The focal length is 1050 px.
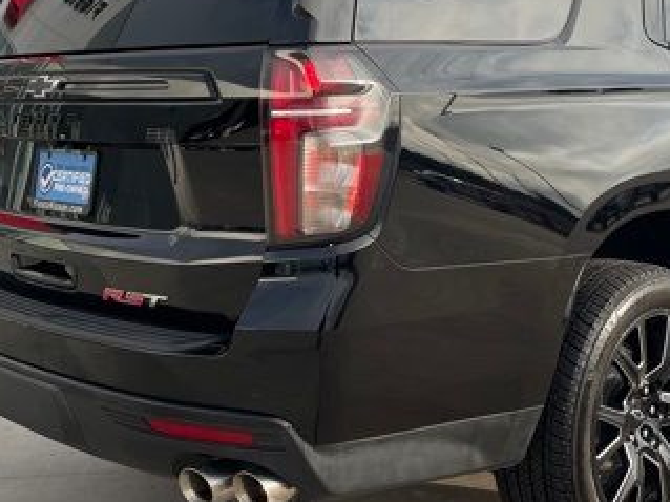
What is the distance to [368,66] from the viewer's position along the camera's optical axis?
2337mm

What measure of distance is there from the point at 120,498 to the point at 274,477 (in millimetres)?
1450

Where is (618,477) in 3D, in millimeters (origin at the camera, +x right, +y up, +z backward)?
(792, -634, -2915)

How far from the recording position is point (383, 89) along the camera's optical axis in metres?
2.33

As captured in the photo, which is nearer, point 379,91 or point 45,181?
point 379,91

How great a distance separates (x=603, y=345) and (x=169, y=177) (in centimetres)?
118

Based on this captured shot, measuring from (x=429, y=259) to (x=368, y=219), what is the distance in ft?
0.59

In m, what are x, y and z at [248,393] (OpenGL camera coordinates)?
(-0.18, -0.31, -2.34)

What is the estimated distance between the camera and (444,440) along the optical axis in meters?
2.50

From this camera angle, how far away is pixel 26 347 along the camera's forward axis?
9.18 ft

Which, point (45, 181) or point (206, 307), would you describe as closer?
point (206, 307)

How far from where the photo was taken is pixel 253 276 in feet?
7.68

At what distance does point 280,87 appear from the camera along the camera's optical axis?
7.51 feet

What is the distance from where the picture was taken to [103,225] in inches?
105

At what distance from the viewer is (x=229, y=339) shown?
235cm

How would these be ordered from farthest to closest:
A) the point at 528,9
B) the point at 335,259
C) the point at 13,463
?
the point at 13,463
the point at 528,9
the point at 335,259

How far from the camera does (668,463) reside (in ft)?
9.92

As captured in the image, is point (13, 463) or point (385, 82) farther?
point (13, 463)

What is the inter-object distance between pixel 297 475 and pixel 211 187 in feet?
2.19

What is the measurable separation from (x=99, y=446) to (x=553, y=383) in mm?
1131

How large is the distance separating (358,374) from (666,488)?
4.00 ft

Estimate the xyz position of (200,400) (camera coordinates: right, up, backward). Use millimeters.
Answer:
(-293, -327, -2404)

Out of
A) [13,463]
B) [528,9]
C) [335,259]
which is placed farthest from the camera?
[13,463]
